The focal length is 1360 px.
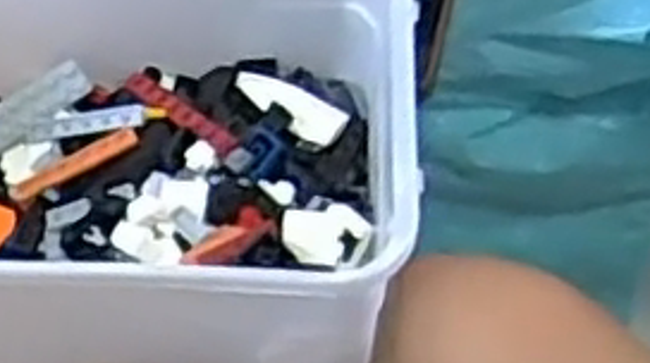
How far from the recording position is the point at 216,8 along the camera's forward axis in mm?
491

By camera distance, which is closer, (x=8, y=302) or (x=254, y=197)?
(x=8, y=302)

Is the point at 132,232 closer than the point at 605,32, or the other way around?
the point at 132,232

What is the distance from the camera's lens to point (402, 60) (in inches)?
17.47

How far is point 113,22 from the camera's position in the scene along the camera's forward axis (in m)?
0.499

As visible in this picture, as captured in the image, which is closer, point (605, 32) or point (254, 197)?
point (254, 197)

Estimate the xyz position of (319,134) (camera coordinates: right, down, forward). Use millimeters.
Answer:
(-2, -17, 483)

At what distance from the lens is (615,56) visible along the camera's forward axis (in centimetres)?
64.3

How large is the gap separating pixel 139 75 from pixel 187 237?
8.3 cm

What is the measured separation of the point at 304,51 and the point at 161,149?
70 millimetres

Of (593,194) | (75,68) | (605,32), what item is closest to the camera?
(75,68)

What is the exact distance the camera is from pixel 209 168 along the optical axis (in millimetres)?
468

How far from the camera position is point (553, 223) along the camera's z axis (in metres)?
0.765

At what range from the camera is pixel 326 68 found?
512 mm

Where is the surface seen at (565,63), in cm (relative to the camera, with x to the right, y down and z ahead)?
(11.6, -5.7, 65.9)

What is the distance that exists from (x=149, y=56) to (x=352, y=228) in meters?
0.117

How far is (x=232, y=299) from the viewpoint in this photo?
1.270ft

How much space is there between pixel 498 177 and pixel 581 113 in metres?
0.059

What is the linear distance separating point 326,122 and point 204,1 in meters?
0.062

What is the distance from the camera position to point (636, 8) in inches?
24.41

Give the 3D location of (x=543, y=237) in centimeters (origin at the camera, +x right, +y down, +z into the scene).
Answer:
(12.4, 3.2, 77.4)

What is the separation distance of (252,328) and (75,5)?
0.154 meters

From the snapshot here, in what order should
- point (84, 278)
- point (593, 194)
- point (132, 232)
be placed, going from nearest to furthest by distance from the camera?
1. point (84, 278)
2. point (132, 232)
3. point (593, 194)
